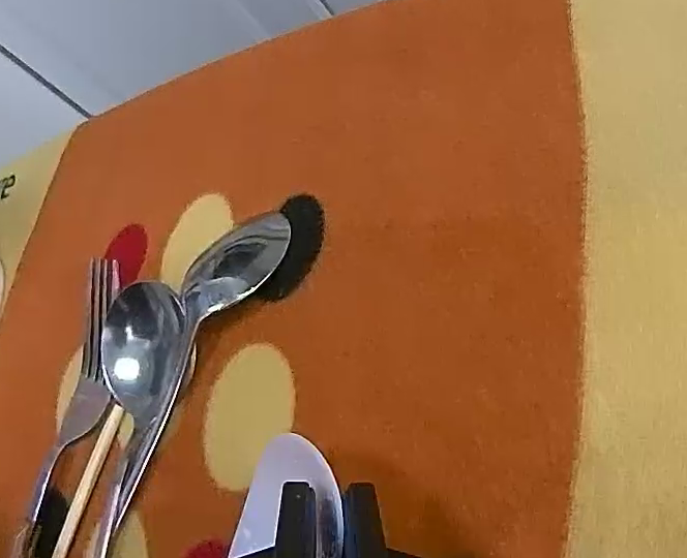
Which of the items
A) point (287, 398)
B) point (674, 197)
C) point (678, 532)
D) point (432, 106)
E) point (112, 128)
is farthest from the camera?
point (112, 128)

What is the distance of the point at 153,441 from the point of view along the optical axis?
0.582 feet

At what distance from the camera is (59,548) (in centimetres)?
17.7

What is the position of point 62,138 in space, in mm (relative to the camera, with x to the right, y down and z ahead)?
(-158, -83, 332)

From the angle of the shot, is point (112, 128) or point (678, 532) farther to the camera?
point (112, 128)

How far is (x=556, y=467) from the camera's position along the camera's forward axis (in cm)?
11.9

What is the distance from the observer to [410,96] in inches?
7.65

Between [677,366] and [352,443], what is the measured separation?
2.99 inches

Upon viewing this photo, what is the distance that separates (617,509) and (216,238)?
151 mm

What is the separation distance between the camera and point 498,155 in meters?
0.17

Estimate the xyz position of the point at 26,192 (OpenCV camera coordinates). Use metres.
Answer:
(-0.177, -0.052, 0.327)

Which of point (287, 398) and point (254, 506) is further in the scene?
point (287, 398)

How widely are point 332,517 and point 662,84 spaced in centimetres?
13.4

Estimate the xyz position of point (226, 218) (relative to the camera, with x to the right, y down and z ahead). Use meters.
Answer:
(-0.039, -0.021, 0.213)

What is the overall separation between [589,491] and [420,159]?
0.337 ft

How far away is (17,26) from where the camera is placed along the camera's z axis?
73.7 centimetres

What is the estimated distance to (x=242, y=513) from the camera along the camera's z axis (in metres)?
0.14

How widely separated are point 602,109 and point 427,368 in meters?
0.08

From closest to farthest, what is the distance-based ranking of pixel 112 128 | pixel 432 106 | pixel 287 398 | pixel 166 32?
pixel 287 398, pixel 432 106, pixel 112 128, pixel 166 32

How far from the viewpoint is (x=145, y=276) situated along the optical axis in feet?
0.73

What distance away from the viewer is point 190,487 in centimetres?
16.6

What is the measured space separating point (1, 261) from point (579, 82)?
11.24 inches

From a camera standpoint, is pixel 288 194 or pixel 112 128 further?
pixel 112 128
